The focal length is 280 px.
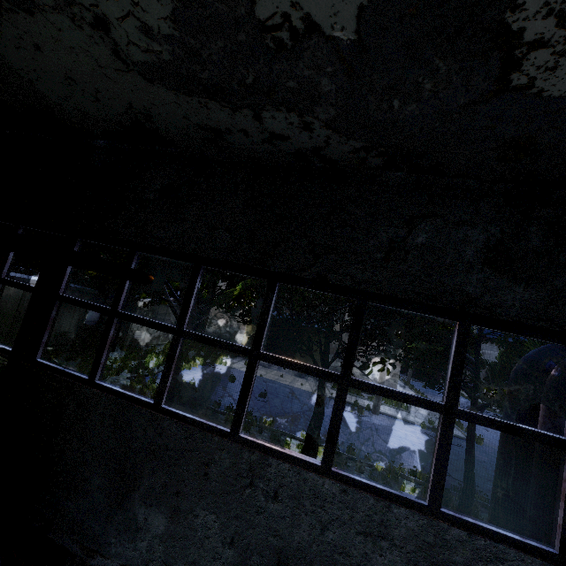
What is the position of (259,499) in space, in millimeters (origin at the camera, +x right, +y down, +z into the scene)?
(-311, 2871, 3758)

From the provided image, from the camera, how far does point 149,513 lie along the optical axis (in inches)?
159

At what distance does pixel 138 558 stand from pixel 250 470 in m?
2.05

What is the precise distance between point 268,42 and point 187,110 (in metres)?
1.75

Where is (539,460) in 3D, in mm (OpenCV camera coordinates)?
(3696, 2560, 4086)

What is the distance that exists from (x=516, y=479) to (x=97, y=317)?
24.5 m

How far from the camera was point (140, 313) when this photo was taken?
20.2 meters

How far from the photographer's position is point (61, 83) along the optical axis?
403 centimetres

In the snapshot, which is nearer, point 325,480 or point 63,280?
point 325,480

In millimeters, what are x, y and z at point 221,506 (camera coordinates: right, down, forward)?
(-835, 3033, 3844)

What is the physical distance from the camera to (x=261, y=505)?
374 cm

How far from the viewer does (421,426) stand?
58.5 ft

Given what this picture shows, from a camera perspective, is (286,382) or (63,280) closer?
(63,280)

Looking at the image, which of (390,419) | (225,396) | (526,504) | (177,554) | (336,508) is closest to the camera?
(336,508)

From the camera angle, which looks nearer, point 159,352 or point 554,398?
point 554,398

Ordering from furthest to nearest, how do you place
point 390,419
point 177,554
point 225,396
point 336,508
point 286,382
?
1. point 286,382
2. point 390,419
3. point 225,396
4. point 177,554
5. point 336,508

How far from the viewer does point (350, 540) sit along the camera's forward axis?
346cm

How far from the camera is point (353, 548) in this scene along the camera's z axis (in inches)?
135

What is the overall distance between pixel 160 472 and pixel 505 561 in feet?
14.3

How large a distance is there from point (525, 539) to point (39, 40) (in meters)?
8.03

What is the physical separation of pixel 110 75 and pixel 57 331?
1546 cm

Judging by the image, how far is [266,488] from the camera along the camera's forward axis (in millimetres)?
3764

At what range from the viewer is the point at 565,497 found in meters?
3.14
